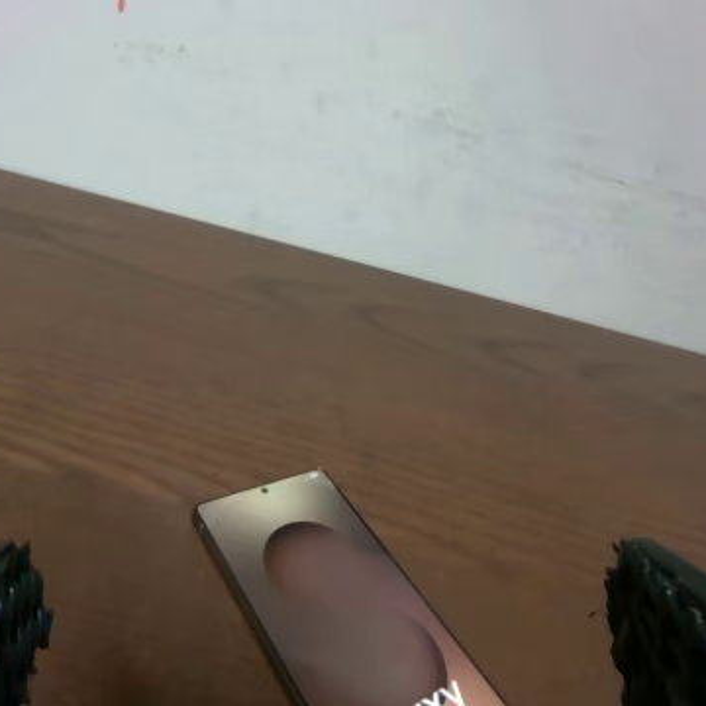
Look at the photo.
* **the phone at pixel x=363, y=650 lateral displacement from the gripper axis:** Right: 2 cm
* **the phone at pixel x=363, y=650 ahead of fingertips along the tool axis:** 11 cm
